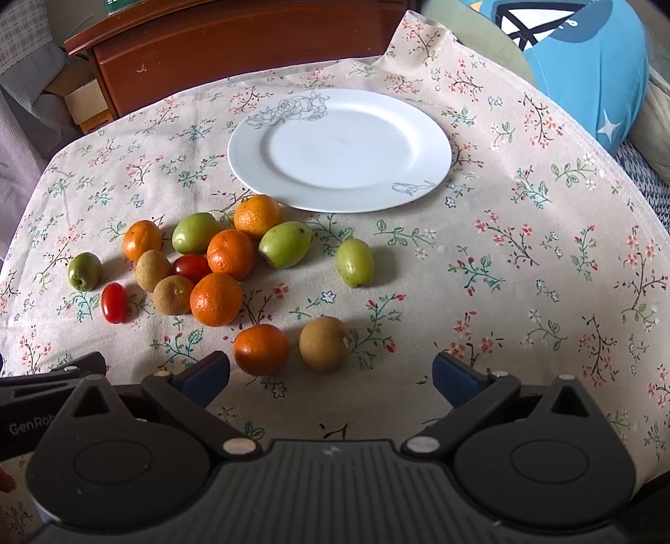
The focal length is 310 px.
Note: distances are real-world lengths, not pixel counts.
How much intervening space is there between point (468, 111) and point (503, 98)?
2.55 inches

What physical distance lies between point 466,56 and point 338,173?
7.97 inches

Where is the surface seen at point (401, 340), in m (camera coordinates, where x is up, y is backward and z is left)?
(-0.035, -0.177, -0.041)

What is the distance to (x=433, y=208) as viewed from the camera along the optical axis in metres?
0.231

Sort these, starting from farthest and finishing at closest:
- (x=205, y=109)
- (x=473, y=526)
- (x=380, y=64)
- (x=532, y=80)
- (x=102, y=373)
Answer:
(x=380, y=64)
(x=205, y=109)
(x=532, y=80)
(x=102, y=373)
(x=473, y=526)

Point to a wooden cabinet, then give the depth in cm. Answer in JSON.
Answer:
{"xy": [235, 46], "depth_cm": 30.7}

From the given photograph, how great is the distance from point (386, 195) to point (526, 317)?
0.134 meters

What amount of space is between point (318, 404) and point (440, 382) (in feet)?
0.229

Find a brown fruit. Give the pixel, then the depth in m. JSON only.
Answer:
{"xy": [323, 343], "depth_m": 0.154}

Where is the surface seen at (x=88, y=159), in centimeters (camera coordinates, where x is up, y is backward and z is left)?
(15.9, -29.2, 31.7)

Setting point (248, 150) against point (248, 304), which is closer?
point (248, 304)

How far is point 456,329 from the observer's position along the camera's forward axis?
0.179 m

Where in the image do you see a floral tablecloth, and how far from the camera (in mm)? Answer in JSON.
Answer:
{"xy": [524, 260], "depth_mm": 206}

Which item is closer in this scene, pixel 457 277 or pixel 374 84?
pixel 457 277

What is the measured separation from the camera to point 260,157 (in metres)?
0.254

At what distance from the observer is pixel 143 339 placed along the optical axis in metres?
0.176

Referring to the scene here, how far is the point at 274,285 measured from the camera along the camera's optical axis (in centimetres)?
19.8

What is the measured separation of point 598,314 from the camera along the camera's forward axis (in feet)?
0.583

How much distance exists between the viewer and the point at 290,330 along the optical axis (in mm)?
181

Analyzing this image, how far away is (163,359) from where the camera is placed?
17.1 cm

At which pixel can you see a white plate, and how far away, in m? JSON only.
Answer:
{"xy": [423, 138], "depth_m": 0.267}
